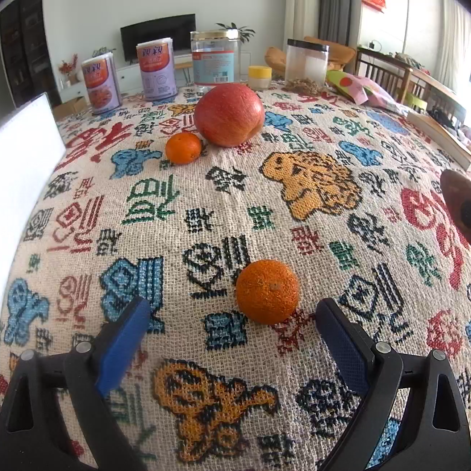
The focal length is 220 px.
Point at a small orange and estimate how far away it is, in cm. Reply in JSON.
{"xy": [183, 148], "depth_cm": 18.4}
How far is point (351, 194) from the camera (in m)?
0.172
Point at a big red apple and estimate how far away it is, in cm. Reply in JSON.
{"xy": [229, 114], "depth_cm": 17.4}
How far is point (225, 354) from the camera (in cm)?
10.1
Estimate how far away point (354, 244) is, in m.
0.140
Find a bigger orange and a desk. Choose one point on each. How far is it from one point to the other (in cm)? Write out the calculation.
Bigger orange: pixel (267, 292), depth ≈ 9.8 cm
Desk: pixel (325, 120), depth ≈ 27.6 cm
Difference in the image plane ≈ 23.5 cm
Depth difference = 27.6 - 9.8 = 17.8 cm
Straight-line distance = √(difference in the image plane² + depth difference²) = √(23.5² + 17.8²) = 29.5 cm
